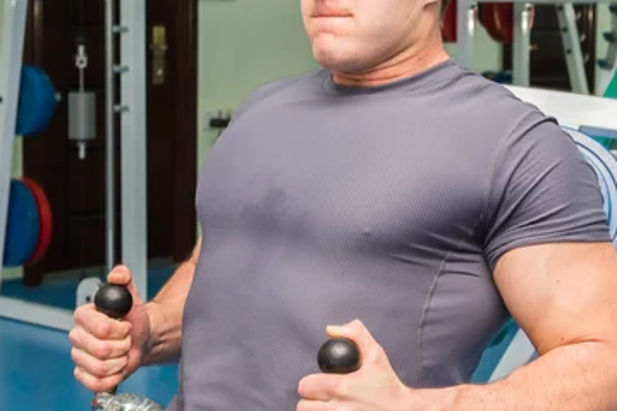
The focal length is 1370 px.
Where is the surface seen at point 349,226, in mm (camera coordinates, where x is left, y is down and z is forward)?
(-44, 22, 1464)

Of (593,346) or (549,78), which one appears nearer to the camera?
(593,346)

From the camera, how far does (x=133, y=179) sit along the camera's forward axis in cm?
471

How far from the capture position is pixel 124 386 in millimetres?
4215

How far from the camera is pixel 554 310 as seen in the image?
1.37 metres

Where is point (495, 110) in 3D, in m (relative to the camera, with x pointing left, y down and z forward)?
(-0.20, -0.10, 1.49)

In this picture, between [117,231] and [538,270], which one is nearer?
[538,270]

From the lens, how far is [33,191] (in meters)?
5.23

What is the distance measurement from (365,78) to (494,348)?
3419 mm

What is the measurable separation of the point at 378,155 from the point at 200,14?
16.6 ft

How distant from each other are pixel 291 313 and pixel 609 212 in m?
0.48

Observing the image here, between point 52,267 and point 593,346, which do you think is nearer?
point 593,346

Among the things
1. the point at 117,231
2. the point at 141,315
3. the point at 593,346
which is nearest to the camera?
the point at 593,346

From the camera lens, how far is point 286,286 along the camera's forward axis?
150 centimetres

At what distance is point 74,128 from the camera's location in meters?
5.11

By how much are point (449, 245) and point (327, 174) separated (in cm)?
16

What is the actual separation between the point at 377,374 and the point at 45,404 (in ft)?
9.64

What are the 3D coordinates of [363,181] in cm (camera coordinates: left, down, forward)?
(-6, -3, 148)

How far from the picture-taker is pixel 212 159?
1664 millimetres

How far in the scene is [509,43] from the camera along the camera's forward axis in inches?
258

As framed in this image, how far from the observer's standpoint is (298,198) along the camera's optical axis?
1516mm

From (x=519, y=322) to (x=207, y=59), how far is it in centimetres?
520

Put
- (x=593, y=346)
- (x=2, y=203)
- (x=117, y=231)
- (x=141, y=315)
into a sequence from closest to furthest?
(x=593, y=346), (x=141, y=315), (x=2, y=203), (x=117, y=231)
